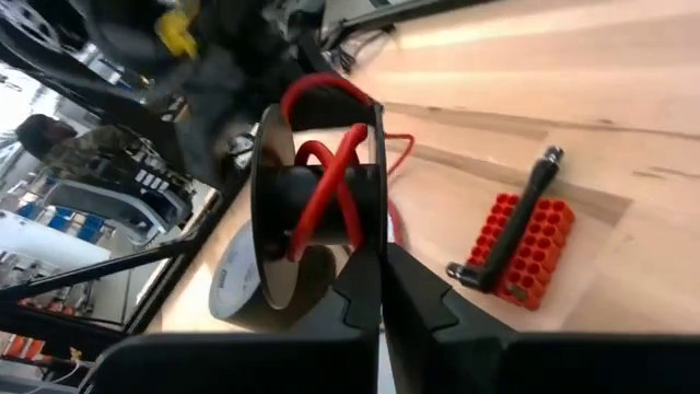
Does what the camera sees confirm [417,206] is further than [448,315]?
Yes

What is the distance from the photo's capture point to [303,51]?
24.6 centimetres

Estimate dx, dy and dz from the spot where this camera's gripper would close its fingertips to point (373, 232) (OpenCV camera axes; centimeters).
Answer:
(-0.3, -0.6, 0.1)

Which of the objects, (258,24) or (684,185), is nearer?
(684,185)

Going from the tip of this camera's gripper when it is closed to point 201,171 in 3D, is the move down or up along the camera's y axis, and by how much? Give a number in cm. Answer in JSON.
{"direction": "up", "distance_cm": 3.2}

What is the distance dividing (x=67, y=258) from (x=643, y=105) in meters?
5.48

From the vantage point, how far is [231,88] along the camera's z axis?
0.701 ft

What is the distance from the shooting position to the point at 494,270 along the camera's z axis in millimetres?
201

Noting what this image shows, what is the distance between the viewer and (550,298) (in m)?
0.20

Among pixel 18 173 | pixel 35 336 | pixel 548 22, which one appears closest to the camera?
pixel 548 22

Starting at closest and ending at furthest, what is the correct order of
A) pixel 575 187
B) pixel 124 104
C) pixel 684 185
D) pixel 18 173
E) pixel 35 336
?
pixel 684 185 < pixel 575 187 < pixel 124 104 < pixel 35 336 < pixel 18 173

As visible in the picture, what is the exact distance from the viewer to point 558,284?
19.6 cm

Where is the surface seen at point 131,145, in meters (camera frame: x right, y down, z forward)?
(-1.232, -0.277, 2.001)

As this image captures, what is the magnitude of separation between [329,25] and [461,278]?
629 millimetres

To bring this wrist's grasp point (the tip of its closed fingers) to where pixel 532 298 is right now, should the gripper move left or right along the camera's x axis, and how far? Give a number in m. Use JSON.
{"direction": "right", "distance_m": 0.088}

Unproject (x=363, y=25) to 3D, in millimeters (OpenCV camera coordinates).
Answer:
(27, -293, 617)

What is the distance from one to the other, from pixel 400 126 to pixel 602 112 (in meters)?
0.20

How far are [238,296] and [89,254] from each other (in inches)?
205.63

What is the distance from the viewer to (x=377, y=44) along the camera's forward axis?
0.55 meters

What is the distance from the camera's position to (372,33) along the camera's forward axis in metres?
0.58

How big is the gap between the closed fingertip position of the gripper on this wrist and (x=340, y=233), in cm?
1.5

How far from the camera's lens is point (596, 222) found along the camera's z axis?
0.20 m

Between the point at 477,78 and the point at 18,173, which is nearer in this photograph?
the point at 477,78

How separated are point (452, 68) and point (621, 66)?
167mm

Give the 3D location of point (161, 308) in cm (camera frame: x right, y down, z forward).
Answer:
(-34.4, 21.0, 64.8)

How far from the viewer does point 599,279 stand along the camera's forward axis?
0.18 m

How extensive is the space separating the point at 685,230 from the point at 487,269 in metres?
0.09
